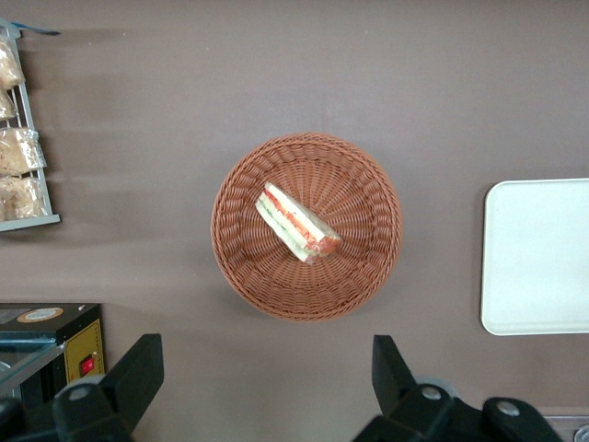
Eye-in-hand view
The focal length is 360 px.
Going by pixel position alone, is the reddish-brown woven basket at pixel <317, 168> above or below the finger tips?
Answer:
above
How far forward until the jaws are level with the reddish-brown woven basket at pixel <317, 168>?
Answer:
0.425 meters
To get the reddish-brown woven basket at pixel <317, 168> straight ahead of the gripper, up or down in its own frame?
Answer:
up
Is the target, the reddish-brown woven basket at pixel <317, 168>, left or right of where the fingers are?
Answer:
right
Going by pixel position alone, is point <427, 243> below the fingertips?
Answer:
no
